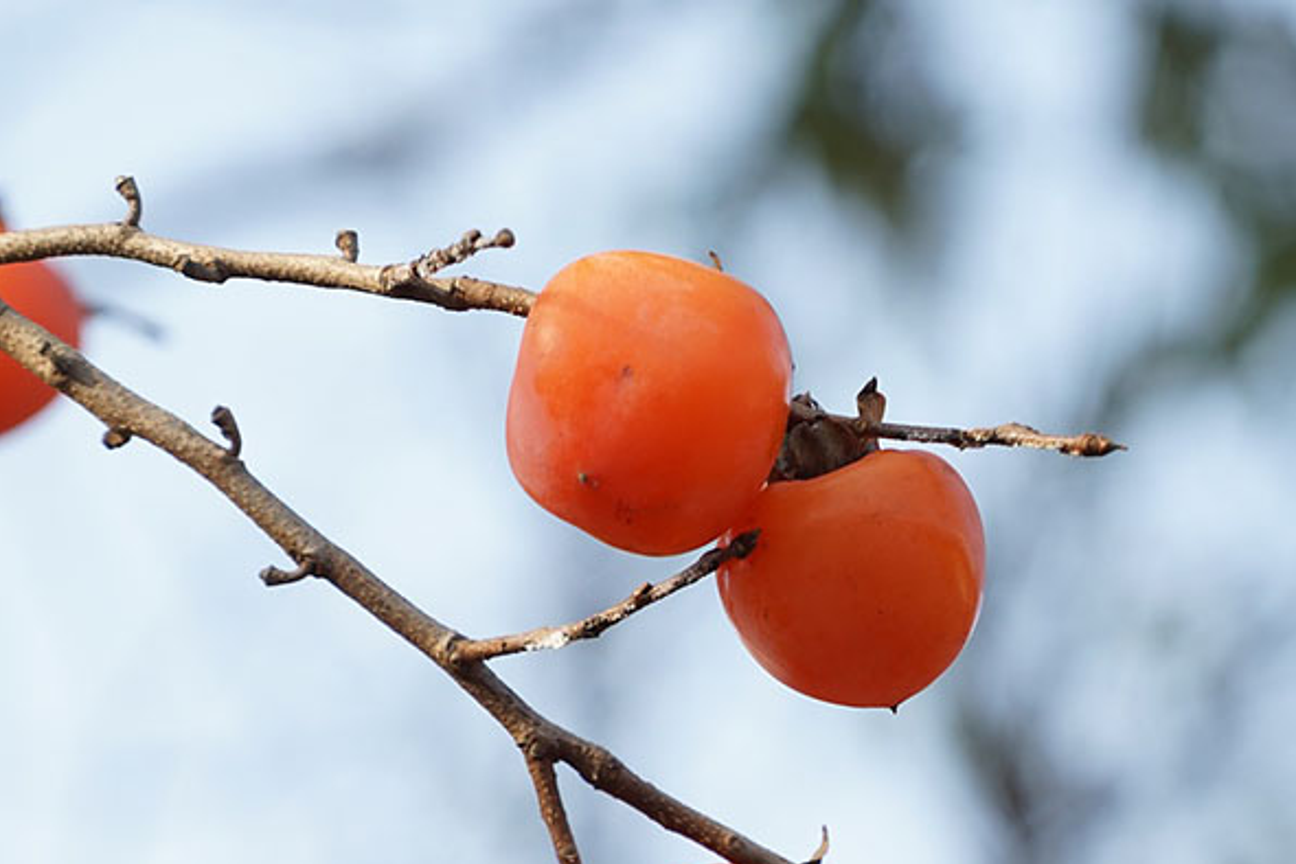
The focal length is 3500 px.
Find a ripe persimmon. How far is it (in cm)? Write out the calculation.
Position in the image: (648, 400)
Endpoints: (632, 551), (661, 257)
Span in the image = √((661 − 632)² + (551 − 257)²) = 295 px
Physical span ≈ 6.4 cm
Distance = focal length × physical span / span in the image = 3500 × 6.4 / 295 = 75.9 cm
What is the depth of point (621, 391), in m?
0.751
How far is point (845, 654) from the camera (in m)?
0.797
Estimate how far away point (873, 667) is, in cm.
80.1
